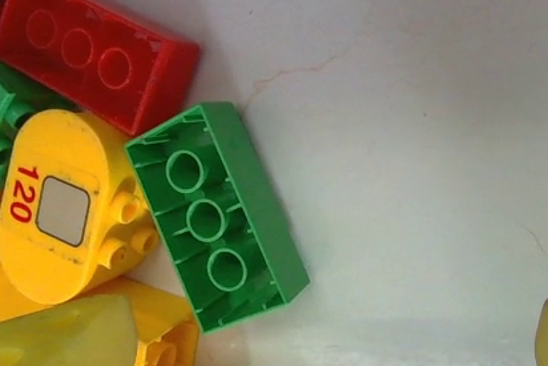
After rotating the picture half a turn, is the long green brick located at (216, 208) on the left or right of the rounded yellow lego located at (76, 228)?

left

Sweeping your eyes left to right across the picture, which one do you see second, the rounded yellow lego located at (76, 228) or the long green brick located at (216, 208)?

the long green brick

